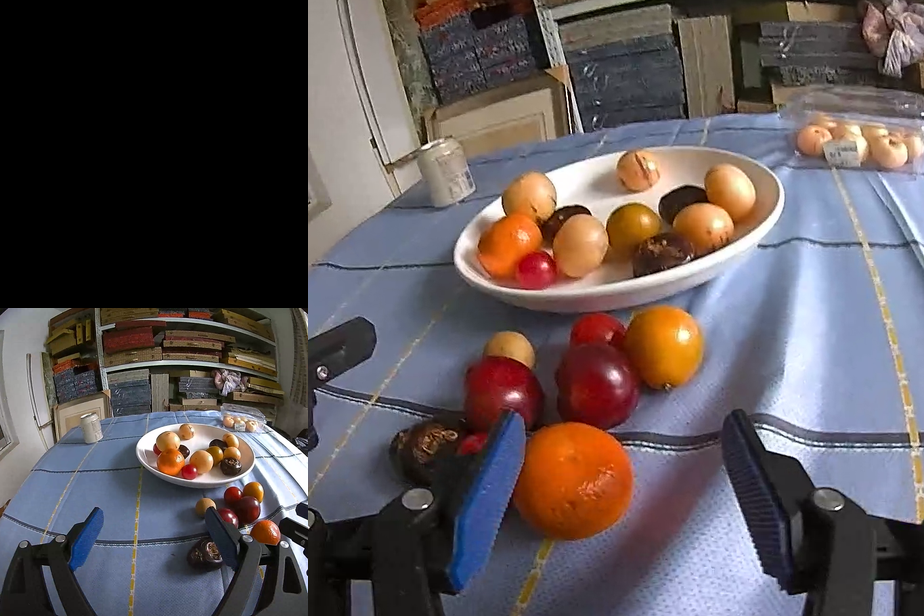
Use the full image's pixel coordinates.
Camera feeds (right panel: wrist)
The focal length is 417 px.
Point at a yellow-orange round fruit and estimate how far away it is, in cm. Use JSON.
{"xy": [664, 346], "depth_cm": 18.5}
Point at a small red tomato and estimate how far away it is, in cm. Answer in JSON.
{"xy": [596, 330], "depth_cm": 20.8}
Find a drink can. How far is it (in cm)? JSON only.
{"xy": [446, 171], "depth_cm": 48.8}
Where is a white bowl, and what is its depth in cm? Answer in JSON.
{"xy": [622, 293], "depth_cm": 21.4}
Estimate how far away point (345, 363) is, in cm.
13.6
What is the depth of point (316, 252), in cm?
110.5
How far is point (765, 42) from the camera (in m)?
1.035
